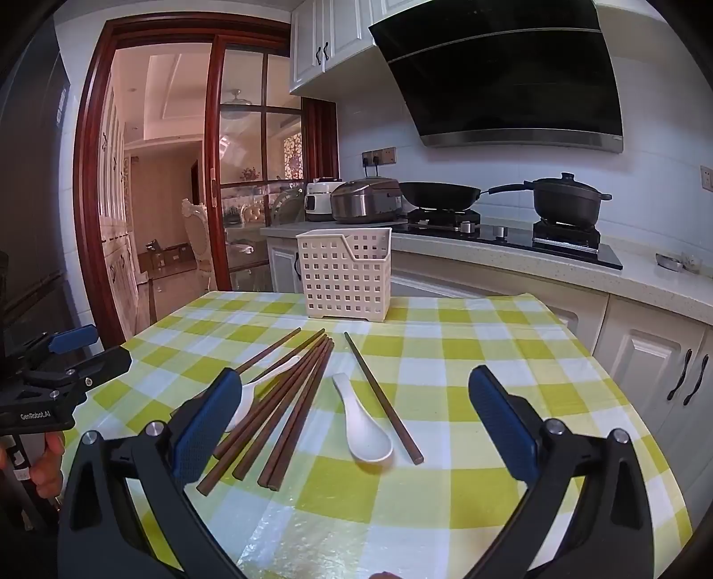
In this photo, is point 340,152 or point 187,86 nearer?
point 340,152

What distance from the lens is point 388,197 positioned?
3.948ft

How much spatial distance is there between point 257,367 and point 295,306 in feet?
0.713

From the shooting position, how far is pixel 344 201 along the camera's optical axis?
118.0 centimetres

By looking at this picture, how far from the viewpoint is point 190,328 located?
1.501ft

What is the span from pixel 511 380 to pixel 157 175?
6.290 meters

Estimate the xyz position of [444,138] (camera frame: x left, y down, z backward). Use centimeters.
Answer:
(-38.9, -68.3, -102.9)

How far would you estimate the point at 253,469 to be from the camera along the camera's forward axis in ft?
0.613

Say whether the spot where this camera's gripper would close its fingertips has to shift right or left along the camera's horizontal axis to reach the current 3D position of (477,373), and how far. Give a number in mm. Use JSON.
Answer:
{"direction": "right", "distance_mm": 48}

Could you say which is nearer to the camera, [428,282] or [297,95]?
[428,282]

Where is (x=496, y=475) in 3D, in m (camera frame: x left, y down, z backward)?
(-0.114, 0.148, -0.166)

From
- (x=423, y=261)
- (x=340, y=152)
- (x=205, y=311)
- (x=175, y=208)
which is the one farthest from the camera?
(x=175, y=208)

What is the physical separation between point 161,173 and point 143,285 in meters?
2.440

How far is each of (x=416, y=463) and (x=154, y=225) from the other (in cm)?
623.2

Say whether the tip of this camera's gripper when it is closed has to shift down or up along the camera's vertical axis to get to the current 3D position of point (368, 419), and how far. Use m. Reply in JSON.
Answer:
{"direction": "down", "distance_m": 0.079}

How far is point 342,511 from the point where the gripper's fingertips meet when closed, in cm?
12.4

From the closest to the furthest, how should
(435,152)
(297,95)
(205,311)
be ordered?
(205,311) → (435,152) → (297,95)

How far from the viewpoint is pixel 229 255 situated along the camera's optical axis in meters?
1.492

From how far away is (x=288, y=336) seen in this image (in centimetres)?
41.4

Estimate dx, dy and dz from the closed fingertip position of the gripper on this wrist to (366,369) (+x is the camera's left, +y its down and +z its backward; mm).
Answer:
(-13, 56, -197)

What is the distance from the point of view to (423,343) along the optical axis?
1.254 ft

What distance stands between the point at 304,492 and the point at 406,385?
168 mm

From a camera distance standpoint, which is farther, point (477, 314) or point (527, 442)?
point (477, 314)

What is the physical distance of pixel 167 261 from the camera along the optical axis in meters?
4.791

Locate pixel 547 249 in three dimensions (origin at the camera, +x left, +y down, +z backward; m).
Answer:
(-0.457, -0.104, -0.536)

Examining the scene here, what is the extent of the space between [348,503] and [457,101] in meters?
1.216

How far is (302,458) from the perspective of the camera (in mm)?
203
